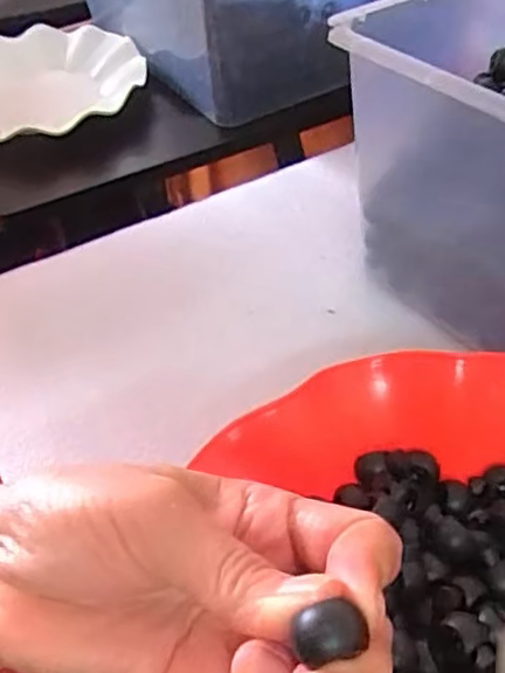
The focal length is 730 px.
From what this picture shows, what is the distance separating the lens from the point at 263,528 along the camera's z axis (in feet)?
0.710

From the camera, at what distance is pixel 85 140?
57.0 cm

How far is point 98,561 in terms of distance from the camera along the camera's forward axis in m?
0.197

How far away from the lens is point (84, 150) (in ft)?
1.862

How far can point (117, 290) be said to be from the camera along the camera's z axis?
0.455 metres

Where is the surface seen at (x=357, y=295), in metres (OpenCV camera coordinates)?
(0.062, -0.025, 0.437)

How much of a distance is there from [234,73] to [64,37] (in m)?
0.217

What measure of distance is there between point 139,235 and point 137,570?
325mm

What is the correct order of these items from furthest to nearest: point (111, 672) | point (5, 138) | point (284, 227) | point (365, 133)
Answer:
point (5, 138) → point (284, 227) → point (365, 133) → point (111, 672)

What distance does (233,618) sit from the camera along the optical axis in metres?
0.184

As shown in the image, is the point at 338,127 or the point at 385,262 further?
the point at 338,127

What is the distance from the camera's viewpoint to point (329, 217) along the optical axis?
1.590 ft

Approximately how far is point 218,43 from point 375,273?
22.0 centimetres

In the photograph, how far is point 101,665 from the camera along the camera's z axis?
0.677ft

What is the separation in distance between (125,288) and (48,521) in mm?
267

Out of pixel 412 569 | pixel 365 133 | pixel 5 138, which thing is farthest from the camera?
pixel 5 138

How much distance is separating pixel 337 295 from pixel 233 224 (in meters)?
0.100

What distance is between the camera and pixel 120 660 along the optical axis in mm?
207

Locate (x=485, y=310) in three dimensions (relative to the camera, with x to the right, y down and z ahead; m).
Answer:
(0.120, -0.014, 0.379)

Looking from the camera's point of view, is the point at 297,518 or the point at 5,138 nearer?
the point at 297,518

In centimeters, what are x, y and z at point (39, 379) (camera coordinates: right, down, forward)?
(-12.0, 2.4, 40.8)
